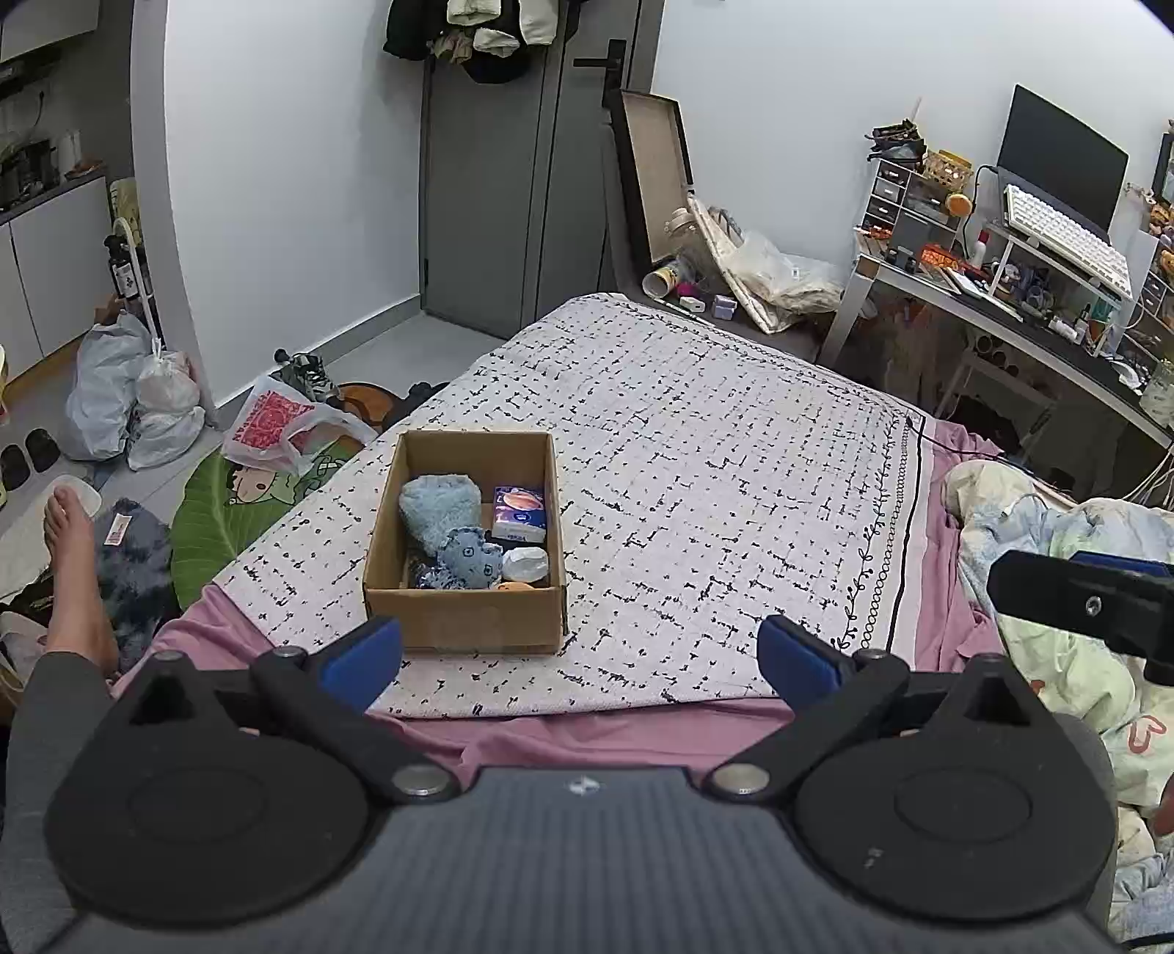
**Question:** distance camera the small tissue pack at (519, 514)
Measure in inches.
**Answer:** It's 20.9 inches away.

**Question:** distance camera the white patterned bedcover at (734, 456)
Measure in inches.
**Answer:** It's 27.0 inches away.

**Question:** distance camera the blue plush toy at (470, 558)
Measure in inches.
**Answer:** It's 18.2 inches away.

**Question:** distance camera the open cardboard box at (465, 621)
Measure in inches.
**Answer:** It's 16.3 inches away.

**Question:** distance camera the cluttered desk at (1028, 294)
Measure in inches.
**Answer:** It's 34.2 inches away.

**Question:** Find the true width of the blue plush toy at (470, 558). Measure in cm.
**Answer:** Probably around 5.8 centimetres.

